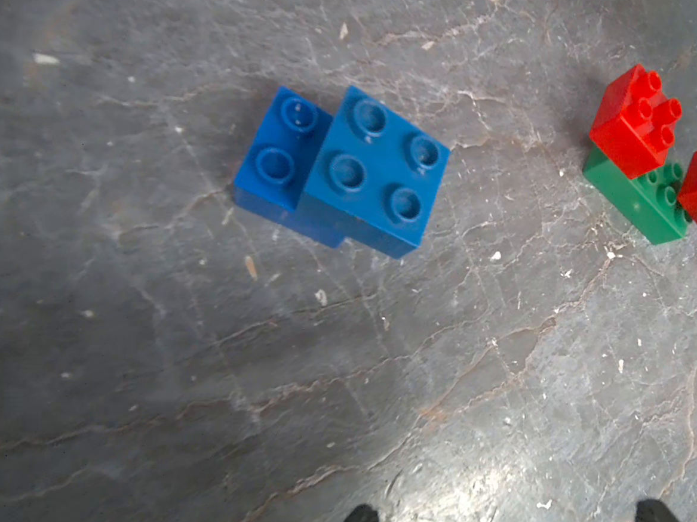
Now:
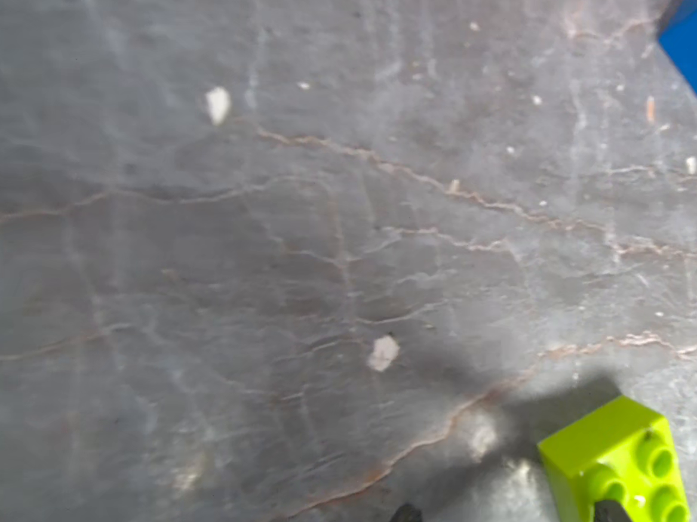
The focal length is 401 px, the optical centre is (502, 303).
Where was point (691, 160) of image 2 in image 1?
[319, 293]
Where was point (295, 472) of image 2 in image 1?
out of view
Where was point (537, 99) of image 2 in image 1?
[88, 312]
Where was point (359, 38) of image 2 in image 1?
out of view
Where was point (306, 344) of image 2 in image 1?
out of view
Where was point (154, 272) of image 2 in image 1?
out of view
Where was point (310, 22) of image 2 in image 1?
out of view
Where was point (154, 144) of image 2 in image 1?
out of view
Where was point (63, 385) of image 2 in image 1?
out of view
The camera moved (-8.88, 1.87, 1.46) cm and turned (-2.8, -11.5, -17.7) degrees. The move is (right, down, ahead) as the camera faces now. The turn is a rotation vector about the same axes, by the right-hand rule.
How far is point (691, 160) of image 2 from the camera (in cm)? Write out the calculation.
In image 1: (319, 293)
Lens distortion: small, but non-square pixels can throw off triangulation
Depth ~ 12.8 cm
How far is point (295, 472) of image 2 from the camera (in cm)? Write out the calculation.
In image 1: out of view, so can't triangulate
Depth ~ 9.3 cm
